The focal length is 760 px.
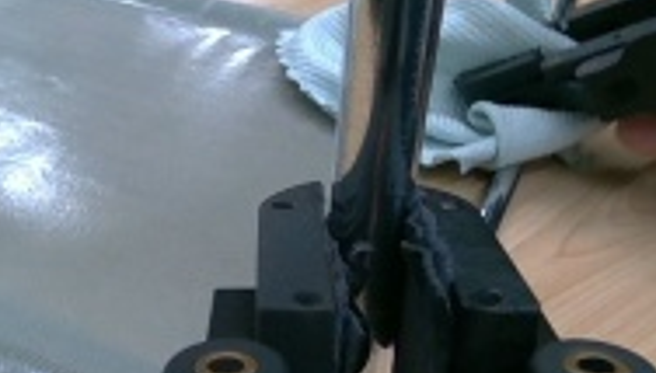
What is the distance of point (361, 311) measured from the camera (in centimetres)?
10.0

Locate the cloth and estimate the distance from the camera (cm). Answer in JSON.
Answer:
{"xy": [476, 33], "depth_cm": 29.9}

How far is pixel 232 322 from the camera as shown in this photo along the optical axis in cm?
8.9

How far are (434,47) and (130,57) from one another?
0.284 m

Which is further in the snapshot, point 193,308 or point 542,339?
point 193,308

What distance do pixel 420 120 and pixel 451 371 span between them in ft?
0.100

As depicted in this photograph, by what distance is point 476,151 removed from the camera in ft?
0.928

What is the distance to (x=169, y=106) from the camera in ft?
1.031

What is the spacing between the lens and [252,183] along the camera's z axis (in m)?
0.273

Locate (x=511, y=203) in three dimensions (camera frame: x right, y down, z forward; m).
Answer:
(0.066, 0.007, 0.279)

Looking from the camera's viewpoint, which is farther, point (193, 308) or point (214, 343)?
point (193, 308)

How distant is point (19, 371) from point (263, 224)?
0.409 feet

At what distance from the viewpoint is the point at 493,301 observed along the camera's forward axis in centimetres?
8.1

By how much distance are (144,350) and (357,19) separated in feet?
0.459

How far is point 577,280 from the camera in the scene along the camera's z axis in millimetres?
245

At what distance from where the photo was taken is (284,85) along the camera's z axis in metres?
0.339

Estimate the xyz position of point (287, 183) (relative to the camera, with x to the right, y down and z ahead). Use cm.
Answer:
(-1.5, -0.1, 27.5)
